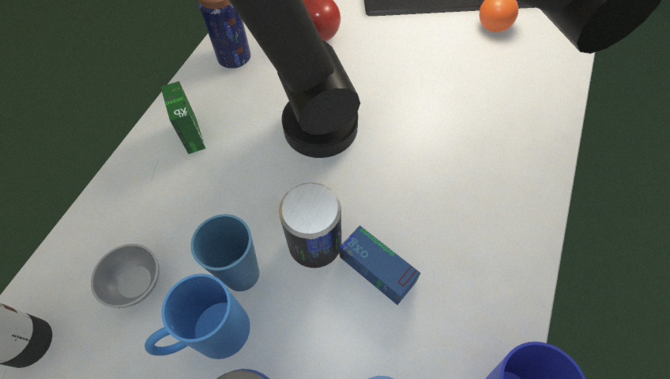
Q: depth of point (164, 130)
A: Approx. 71.0 centimeters.
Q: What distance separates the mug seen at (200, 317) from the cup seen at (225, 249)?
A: Approx. 9.2 centimeters.
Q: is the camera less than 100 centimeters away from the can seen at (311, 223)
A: Yes.
